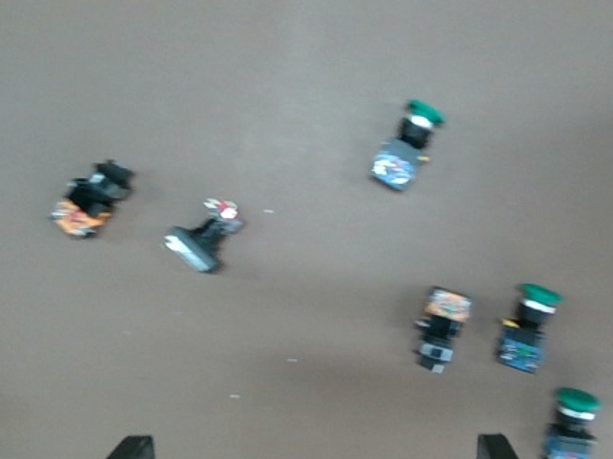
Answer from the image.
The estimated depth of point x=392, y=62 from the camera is 20.2 inches.
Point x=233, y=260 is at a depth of 21.0 inches.
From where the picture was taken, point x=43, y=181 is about 21.4 inches away.
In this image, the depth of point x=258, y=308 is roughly 21.0 inches.
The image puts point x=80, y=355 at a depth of 21.6 inches.
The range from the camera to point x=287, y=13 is 20.5 inches.
